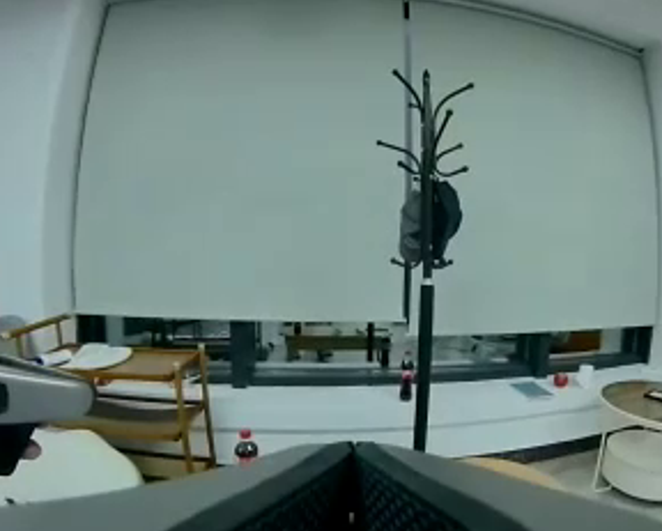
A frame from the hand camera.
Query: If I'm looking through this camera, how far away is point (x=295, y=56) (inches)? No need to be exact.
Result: Somewhere near 64 in.
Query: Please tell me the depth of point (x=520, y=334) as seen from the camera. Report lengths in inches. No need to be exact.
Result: Around 74 in.
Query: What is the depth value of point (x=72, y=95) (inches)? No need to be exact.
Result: About 59 in from the camera.
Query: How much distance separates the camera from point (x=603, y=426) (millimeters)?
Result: 1501 mm, roughly.
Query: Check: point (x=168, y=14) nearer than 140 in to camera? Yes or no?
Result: yes
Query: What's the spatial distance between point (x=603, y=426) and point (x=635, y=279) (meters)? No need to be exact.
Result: Roughly 0.93 m.
